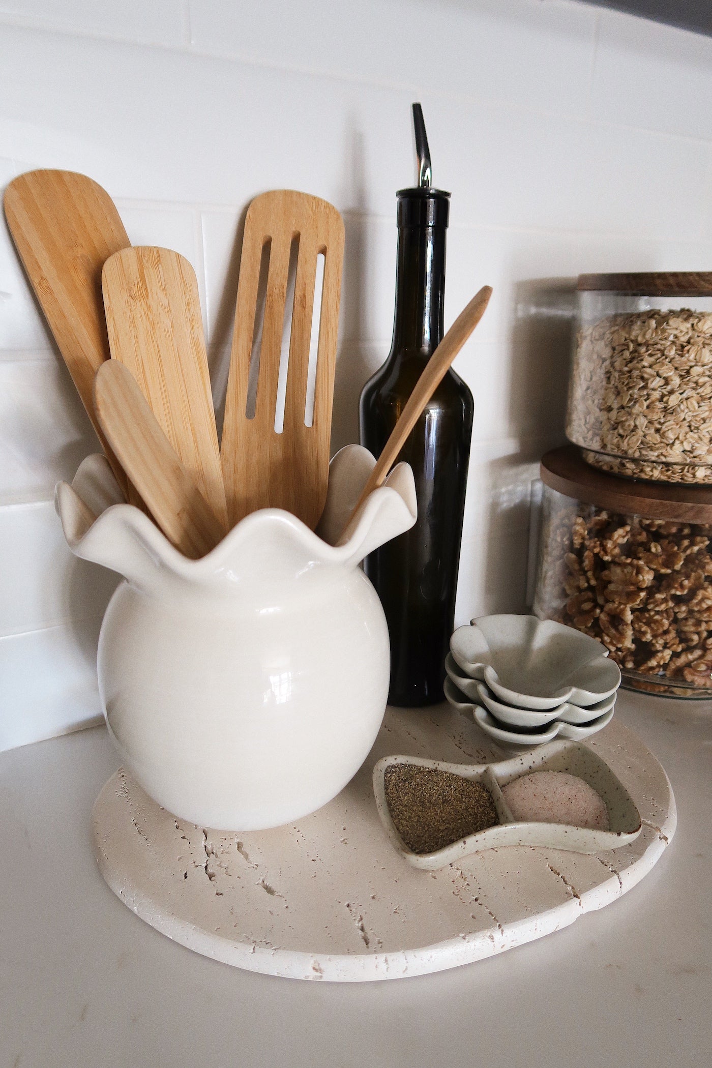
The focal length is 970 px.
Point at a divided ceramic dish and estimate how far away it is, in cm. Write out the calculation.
Location: (508, 825)
Endpoints: (378, 809), (632, 801)
Apparent span = √((632 − 378)² + (809 − 801)²) = 254 px
True span ≈ 12.0 cm
Distance from the camera = focal length × true span / apparent span = 970 × 12.0 / 254 = 45.8 cm
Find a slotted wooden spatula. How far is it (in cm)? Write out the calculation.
Location: (256, 436)
Endpoints: (272, 506), (295, 193)
Apparent span = √((295 − 272)² + (506 − 193)²) = 314 px
True span ≈ 16.7 cm
Distance from the camera = focal length × true span / apparent span = 970 × 16.7 / 314 = 51.6 cm
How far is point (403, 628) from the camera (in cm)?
56.5
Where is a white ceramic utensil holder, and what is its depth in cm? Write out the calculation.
Location: (241, 647)
Endpoints: (241, 830), (248, 516)
Apparent span = √((248 − 241)² + (830 − 516)²) = 314 px
True span ≈ 13.4 cm
Distance from the camera = focal length × true span / apparent span = 970 × 13.4 / 314 = 41.4 cm
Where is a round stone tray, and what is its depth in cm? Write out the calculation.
Location: (363, 877)
Endpoints: (115, 890), (666, 842)
Apparent span = √((666 − 115)² + (890 − 842)²) = 553 px
True span ≈ 24.9 cm
Distance from the camera = focal length × true span / apparent span = 970 × 24.9 / 553 = 43.7 cm
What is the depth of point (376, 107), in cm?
53.5
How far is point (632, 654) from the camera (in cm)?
59.3
